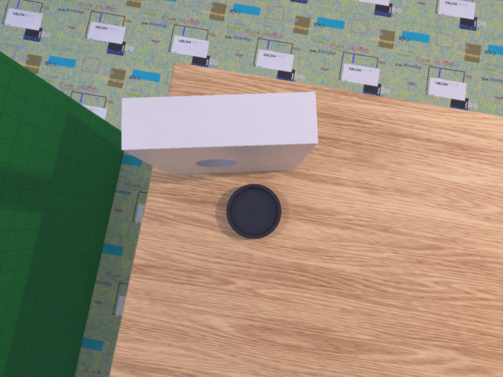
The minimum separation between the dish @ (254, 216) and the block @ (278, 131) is 2.0 cm.
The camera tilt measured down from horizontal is 84 deg.
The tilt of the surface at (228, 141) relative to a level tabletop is 0 deg.
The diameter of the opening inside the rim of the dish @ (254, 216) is 6.6 cm.
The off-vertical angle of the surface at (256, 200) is 90 deg.
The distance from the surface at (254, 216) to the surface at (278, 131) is 17.4 cm.
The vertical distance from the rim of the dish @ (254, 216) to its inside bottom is 1.3 cm.
